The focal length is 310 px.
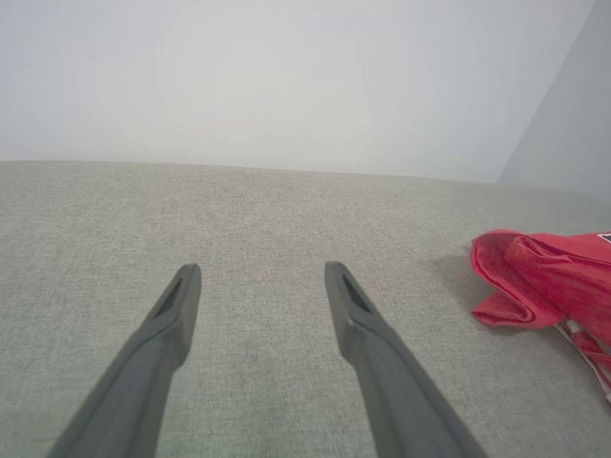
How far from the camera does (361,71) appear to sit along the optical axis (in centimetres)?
53.1

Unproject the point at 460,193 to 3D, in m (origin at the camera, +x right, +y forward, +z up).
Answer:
(0.191, 0.412, 0.045)

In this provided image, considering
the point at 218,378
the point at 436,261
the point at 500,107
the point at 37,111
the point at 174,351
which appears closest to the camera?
the point at 174,351

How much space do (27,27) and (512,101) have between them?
84.5cm

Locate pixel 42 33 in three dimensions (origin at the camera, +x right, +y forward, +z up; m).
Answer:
(-0.367, 0.374, 0.276)

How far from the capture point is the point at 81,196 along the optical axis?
27.5cm

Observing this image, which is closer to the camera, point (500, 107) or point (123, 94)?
point (123, 94)

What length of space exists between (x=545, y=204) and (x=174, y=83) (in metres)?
0.555

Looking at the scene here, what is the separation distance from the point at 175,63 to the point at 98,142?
7.28 inches

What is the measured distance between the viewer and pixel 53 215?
0.807ft

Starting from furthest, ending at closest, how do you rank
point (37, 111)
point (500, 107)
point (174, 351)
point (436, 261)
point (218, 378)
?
point (500, 107), point (37, 111), point (436, 261), point (218, 378), point (174, 351)

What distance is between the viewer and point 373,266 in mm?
255

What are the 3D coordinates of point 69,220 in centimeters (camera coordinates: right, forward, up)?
(-20.3, 24.3, 0.7)

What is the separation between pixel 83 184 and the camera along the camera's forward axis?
298mm

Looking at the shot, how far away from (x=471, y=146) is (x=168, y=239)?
665mm

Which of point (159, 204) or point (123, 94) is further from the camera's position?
point (123, 94)

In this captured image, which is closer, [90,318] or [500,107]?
[90,318]

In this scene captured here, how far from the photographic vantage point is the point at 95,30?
0.391m

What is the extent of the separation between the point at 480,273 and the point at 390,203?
130 mm

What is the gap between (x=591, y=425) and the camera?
190mm

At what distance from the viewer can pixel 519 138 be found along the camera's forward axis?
2.357 feet

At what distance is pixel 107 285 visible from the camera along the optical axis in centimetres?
19.6

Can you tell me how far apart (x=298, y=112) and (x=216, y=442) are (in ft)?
1.647
